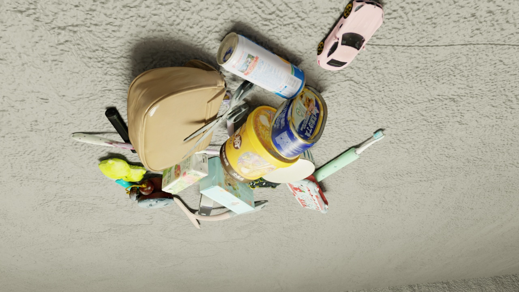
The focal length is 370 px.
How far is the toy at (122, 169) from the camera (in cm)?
80.8
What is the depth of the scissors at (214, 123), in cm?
60.2
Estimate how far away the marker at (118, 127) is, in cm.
69.6
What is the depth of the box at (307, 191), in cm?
94.3
